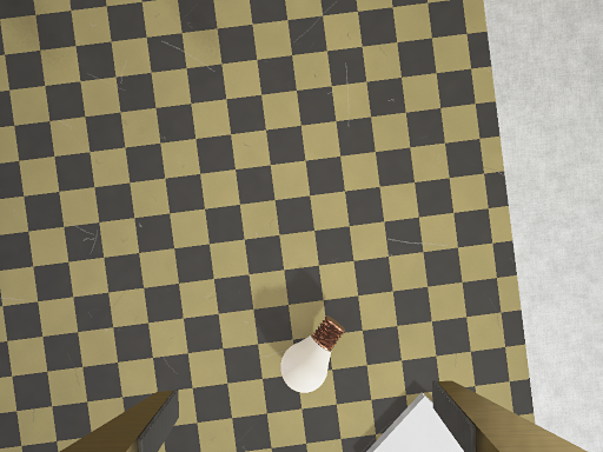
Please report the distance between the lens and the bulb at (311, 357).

Approximately 18.5 cm.

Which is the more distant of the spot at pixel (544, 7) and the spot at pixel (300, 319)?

Looks like the spot at pixel (544, 7).

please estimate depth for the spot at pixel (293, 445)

20.8 cm.

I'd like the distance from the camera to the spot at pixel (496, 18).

I'd estimate 113.2 cm.

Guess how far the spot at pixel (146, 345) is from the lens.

It's roughly 20.7 cm from the lens.

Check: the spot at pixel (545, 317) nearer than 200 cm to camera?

yes

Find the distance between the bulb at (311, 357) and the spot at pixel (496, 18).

I'd say 135.8 cm.

